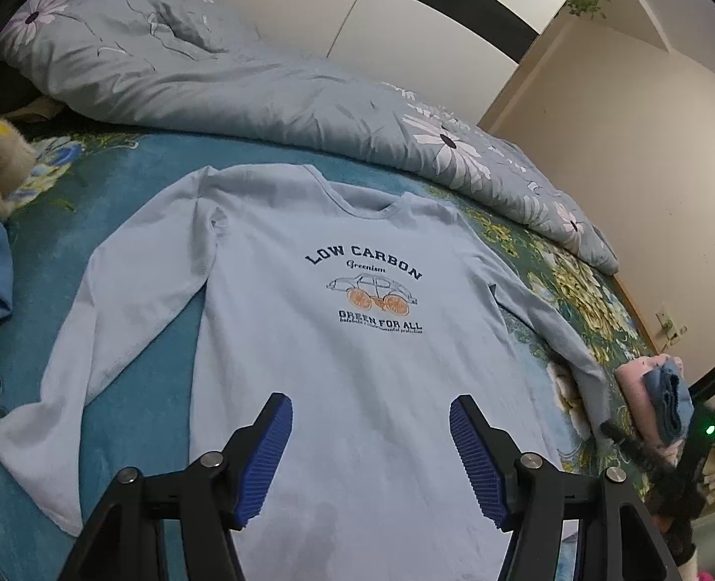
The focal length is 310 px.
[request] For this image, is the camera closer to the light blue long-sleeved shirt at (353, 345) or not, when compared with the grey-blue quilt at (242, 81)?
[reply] Yes
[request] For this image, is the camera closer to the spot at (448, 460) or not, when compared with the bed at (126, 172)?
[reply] Yes
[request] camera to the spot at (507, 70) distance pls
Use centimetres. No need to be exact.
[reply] 140 cm
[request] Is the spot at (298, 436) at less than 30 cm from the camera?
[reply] Yes
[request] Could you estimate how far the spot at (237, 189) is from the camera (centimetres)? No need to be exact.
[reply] 31 cm
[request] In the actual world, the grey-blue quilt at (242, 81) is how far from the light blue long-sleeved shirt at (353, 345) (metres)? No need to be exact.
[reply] 0.51 m
